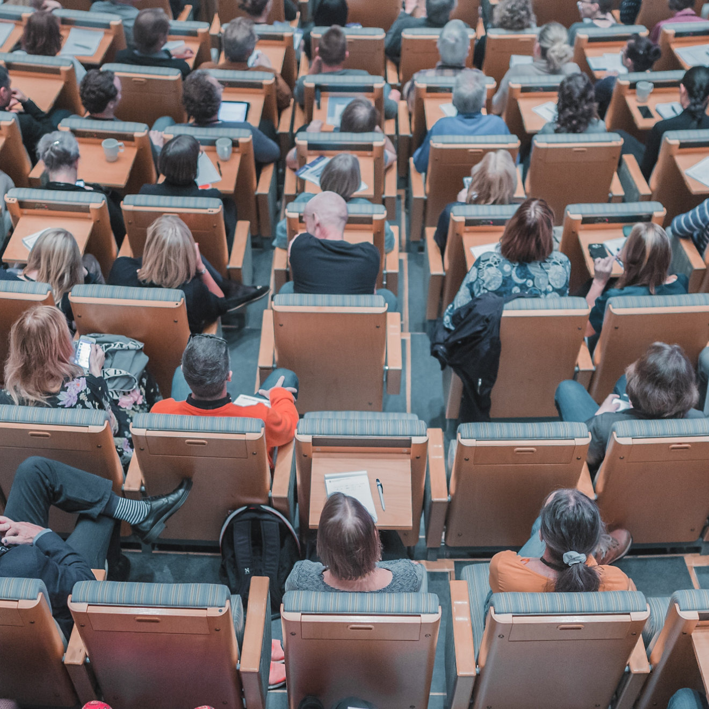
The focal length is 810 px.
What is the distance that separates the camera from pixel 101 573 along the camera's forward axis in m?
2.75

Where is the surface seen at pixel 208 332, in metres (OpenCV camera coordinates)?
(-0.71, -0.11, 3.90)

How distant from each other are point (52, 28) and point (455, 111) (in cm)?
270

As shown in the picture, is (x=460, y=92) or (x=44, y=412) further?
(x=460, y=92)

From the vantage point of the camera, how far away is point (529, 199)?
3523 mm

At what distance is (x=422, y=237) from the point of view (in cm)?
504

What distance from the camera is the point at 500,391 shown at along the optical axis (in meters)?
3.63

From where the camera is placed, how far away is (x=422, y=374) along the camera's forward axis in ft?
14.0

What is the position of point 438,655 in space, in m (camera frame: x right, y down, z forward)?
(0.32, 1.13, 3.03)

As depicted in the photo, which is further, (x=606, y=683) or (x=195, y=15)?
(x=195, y=15)

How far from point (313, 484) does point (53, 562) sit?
880mm

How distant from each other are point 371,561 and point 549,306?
4.53 feet

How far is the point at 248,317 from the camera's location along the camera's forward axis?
4.61m

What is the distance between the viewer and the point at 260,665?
2.47 meters

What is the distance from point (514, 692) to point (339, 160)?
261 centimetres

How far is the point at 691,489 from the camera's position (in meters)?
2.93

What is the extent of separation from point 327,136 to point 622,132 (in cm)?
198

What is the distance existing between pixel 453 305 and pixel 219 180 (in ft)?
4.99

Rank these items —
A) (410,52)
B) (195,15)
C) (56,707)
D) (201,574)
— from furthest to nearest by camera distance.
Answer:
1. (195,15)
2. (410,52)
3. (201,574)
4. (56,707)

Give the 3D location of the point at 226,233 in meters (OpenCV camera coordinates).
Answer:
(-0.71, -0.67, 4.46)

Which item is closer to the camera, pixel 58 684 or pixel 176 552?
pixel 58 684

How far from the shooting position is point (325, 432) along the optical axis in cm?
280

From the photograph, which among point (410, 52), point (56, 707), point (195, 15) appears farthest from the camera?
point (195, 15)
